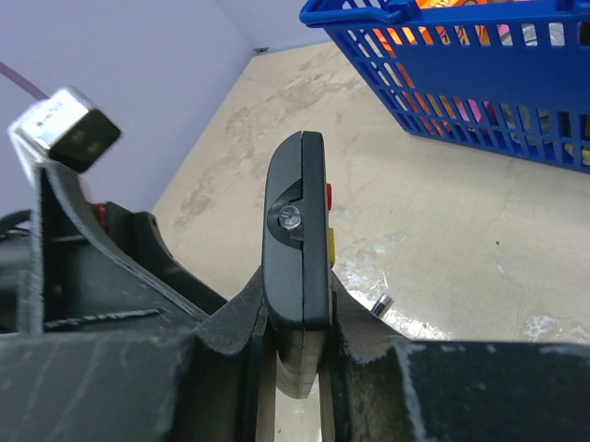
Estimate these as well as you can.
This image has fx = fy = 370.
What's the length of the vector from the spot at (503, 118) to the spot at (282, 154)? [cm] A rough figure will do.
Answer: Approx. 33 cm
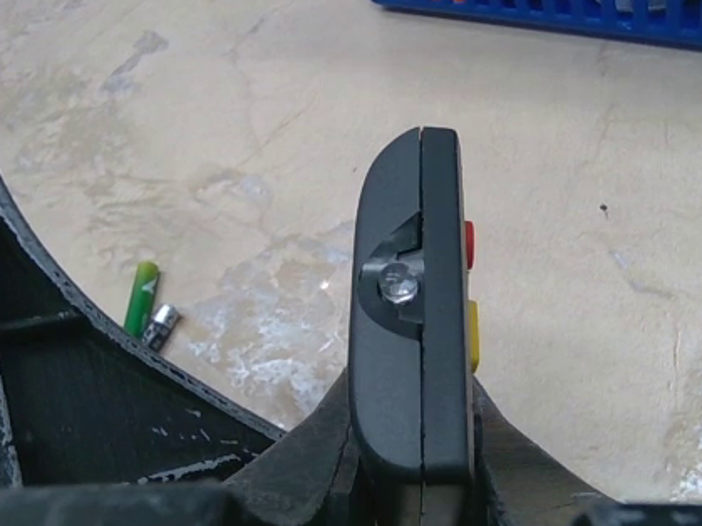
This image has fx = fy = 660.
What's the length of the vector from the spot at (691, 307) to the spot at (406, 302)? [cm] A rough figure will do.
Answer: Approx. 20 cm
